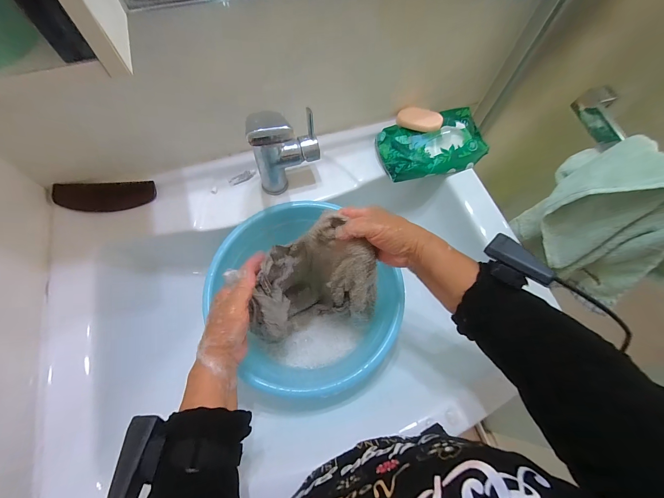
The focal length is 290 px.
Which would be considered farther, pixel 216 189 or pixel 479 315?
pixel 216 189

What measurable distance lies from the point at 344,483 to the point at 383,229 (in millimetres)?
254

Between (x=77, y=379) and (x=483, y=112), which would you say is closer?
(x=77, y=379)

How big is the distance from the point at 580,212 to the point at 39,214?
0.852 metres

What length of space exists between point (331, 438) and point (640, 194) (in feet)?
1.717

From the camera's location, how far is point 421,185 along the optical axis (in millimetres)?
623

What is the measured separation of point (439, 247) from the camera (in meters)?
0.350

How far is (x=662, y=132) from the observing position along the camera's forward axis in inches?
23.17

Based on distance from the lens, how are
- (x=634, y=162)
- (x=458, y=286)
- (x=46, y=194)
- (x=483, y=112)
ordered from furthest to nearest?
(x=483, y=112) > (x=46, y=194) > (x=634, y=162) > (x=458, y=286)

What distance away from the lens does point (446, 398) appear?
1.392 feet

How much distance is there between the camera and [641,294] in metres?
0.471

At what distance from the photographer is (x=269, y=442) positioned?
422 millimetres

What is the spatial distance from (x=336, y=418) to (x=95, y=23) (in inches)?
20.92

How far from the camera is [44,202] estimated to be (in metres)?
0.488

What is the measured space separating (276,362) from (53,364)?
31.9cm

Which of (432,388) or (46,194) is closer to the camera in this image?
(432,388)

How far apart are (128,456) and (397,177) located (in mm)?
547

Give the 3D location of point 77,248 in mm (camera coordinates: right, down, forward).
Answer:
(-416, 0, 469)

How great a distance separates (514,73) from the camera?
0.580 m

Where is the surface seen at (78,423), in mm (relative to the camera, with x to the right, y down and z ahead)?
(-337, 232, 384)

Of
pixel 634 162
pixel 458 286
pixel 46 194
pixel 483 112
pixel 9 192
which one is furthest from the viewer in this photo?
pixel 483 112

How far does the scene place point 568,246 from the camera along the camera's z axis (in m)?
0.459

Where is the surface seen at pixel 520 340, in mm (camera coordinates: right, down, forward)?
(203, 99, 310)
